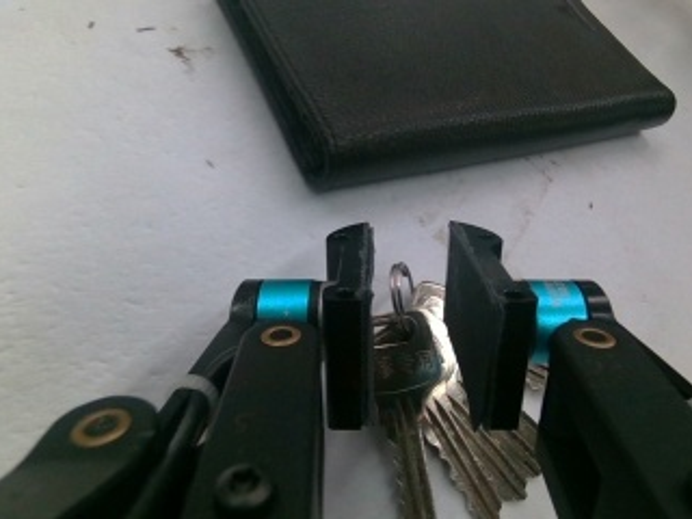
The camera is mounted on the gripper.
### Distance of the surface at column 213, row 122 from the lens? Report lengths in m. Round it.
roughly 0.14 meters

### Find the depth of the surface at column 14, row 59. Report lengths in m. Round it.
roughly 0.13 meters

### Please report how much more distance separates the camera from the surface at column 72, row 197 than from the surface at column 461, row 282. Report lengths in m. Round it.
roughly 0.02 meters

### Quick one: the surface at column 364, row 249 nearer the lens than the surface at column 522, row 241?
yes

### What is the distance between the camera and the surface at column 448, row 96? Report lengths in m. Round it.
roughly 0.16 meters

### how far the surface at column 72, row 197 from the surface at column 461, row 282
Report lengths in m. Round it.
roughly 0.09 meters

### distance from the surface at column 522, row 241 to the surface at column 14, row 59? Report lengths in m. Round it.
roughly 0.16 meters

